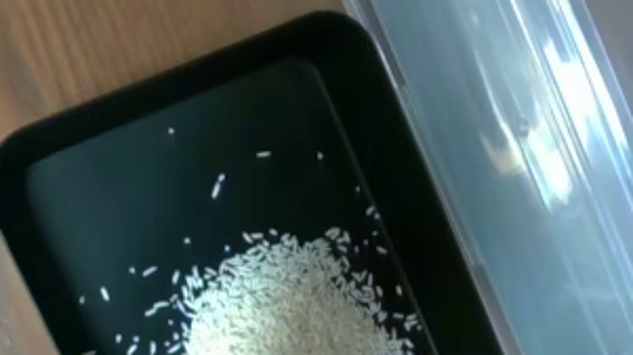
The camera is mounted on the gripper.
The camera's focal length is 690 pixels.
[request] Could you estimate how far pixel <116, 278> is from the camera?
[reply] 29.8 cm
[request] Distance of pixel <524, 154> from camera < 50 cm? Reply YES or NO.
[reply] YES
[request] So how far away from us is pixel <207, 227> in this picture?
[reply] 31.9 cm
